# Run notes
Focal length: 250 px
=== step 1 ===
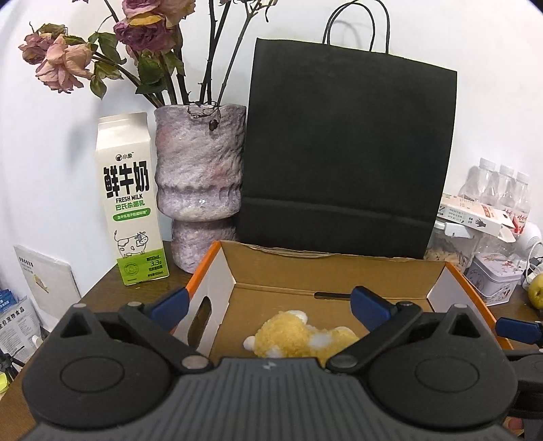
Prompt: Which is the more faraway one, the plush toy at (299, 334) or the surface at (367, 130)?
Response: the surface at (367, 130)

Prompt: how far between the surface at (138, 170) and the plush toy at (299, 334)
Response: 26.2 centimeters

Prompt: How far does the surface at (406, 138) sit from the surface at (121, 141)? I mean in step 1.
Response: 34.3 centimeters

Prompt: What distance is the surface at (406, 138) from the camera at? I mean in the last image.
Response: 25.4 centimeters

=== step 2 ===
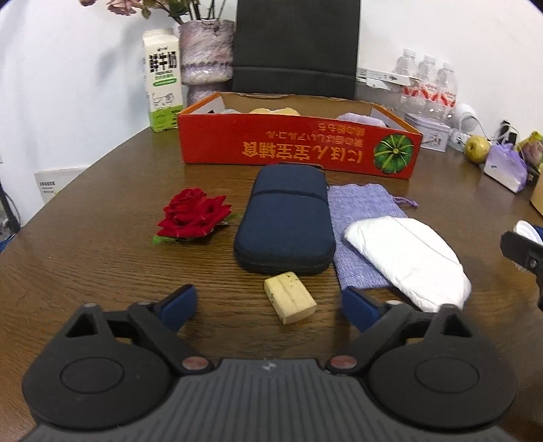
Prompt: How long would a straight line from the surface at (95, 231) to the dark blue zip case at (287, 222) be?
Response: 19.3 centimeters

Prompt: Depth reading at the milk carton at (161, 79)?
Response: 42.9 centimeters

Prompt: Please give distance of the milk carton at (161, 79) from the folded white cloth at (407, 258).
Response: 53.3 centimeters

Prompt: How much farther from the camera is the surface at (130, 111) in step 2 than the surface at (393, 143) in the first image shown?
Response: 36.2 centimeters

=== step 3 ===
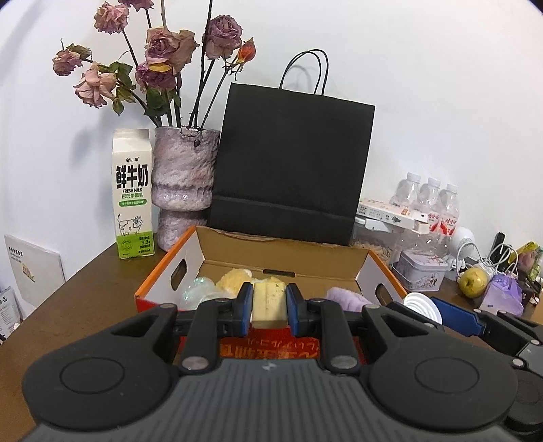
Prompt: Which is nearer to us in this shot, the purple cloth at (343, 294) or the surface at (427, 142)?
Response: the purple cloth at (343, 294)

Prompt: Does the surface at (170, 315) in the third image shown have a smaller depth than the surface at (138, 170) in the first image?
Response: yep

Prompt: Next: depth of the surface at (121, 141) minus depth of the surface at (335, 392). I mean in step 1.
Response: 21.2 centimeters

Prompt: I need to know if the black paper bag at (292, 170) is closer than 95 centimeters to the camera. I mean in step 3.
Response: yep

